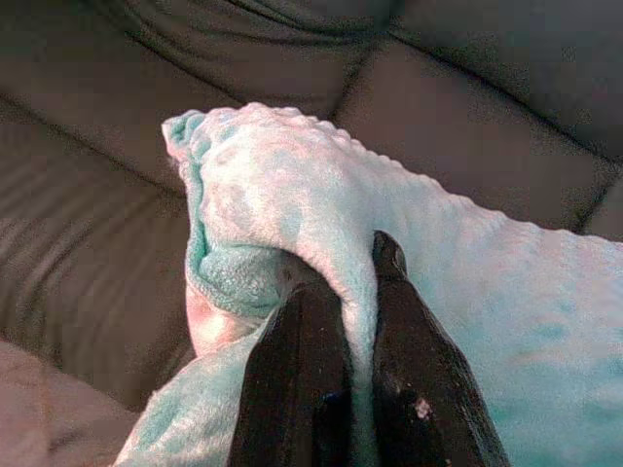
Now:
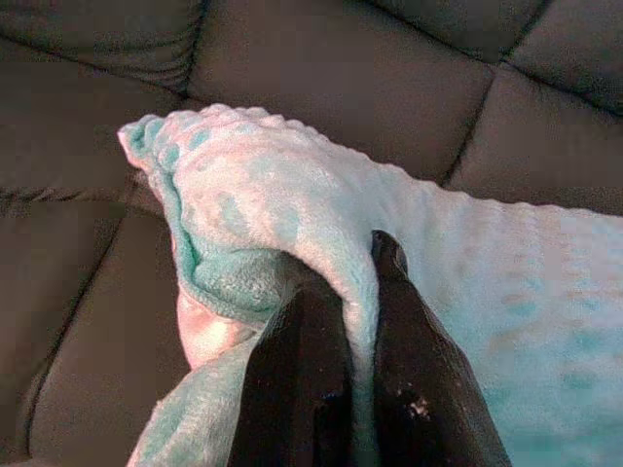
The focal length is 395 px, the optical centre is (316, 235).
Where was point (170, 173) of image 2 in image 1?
moved
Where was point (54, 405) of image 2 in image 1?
hidden
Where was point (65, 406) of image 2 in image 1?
hidden
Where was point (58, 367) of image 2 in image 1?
hidden
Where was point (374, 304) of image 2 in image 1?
on the gripper
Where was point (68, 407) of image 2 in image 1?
hidden
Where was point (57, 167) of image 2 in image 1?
hidden
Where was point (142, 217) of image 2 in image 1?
hidden
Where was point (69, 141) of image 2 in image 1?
hidden
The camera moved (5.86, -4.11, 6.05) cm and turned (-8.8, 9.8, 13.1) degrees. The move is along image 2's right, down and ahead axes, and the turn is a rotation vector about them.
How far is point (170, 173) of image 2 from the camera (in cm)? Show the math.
Same point in image 1: it moved, so can't triangulate
Depth by eye ≈ 14.0 cm
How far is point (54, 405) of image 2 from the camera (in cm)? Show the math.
Same point in image 1: hidden, so can't triangulate
Depth by eye ≈ 34.2 cm
